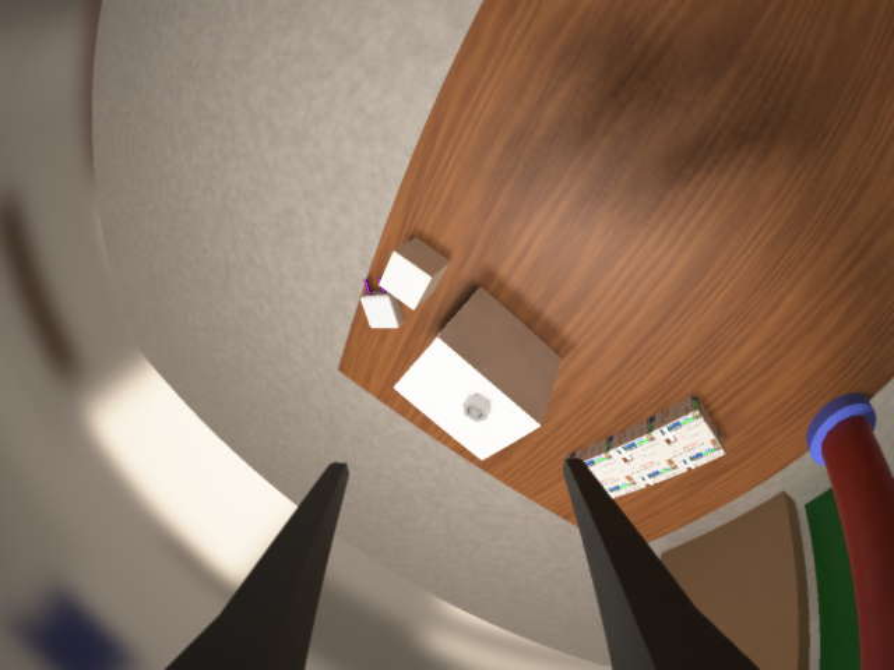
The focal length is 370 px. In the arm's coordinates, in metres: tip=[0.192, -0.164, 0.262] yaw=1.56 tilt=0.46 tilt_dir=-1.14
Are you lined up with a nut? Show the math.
Nut: at (475, 412)
Going straight down, the gripper lands at: (566, 242)
Offset right in the picture ~ -0.042 m
Offset up in the picture ~ -0.112 m
Picture right, in the arm's axes = (cos(yaw), sin(yaw)) = (cos(1.56), sin(1.56)) = (0.011, 1.000)
Picture up, in the arm's axes = (-sin(yaw), cos(yaw)) = (-1.000, 0.011)
Move = offset right * picture right + offset up * picture up = -0.042 * (0.011, 1.000) + (-0.112) * (-1.000, 0.011) = (0.112, -0.043) m
Goal = tip + move = (0.192, -0.164) + (0.112, -0.043) = (0.304, -0.207) m
Length of the move = sqrt(0.112**2 + (-0.043)**2) = 0.120 m
Lined up (within 0.02 m)? 0.120 >= 0.02, so no
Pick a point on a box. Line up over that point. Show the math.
Box: at (486, 369)
Going straight down, the gripper lands at: (566, 242)
Offset right in the picture ~ -0.039 m
Offset up in the picture ~ -0.078 m
Picture right, in the arm's axes = (cos(yaw), sin(yaw)) = (cos(1.56), sin(1.56)) = (0.011, 1.000)
Picture up, in the arm's axes = (-sin(yaw), cos(yaw)) = (-1.000, 0.011)
Move = offset right * picture right + offset up * picture up = -0.039 * (0.011, 1.000) + (-0.078) * (-1.000, 0.011) = (0.078, -0.040) m
Goal = tip + move = (0.192, -0.164) + (0.078, -0.040) = (0.270, -0.204) m
Length of the move = sqrt(0.078**2 + (-0.040)**2) = 0.088 m
Already lined up (within 0.02 m)? 0.088 >= 0.02, so no
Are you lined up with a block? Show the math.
Block: at (414, 272)
Going straight down, the gripper lands at: (566, 242)
Offset right in the picture ~ -0.121 m
Offset up in the picture ~ -0.029 m
Picture right, in the arm's axes = (cos(yaw), sin(yaw)) = (cos(1.56), sin(1.56)) = (0.011, 1.000)
Picture up, in the arm's axes = (-sin(yaw), cos(yaw)) = (-1.000, 0.011)
Move = offset right * picture right + offset up * picture up = -0.121 * (0.011, 1.000) + (-0.029) * (-1.000, 0.011) = (0.028, -0.121) m
Goal = tip + move = (0.192, -0.164) + (0.028, -0.121) = (0.220, -0.285) m
Length of the move = sqrt(0.028**2 + (-0.121)**2) = 0.124 m
Lined up (within 0.02 m)? 0.124 >= 0.02, so no
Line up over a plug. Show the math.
Plug: at (382, 307)
Going straight down, the gripper lands at: (566, 242)
Offset right in the picture ~ -0.177 m
Offset up in the picture ~ -0.087 m
Picture right, in the arm's axes = (cos(yaw), sin(yaw)) = (cos(1.56), sin(1.56)) = (0.011, 1.000)
Picture up, in the arm's axes = (-sin(yaw), cos(yaw)) = (-1.000, 0.011)
Move = offset right * picture right + offset up * picture up = -0.177 * (0.011, 1.000) + (-0.087) * (-1.000, 0.011) = (0.085, -0.178) m
Goal = tip + move = (0.192, -0.164) + (0.085, -0.178) = (0.277, -0.342) m
Length of the move = sqrt(0.085**2 + (-0.178)**2) = 0.197 m
Already lined up (within 0.02 m)? 0.197 >= 0.02, so no
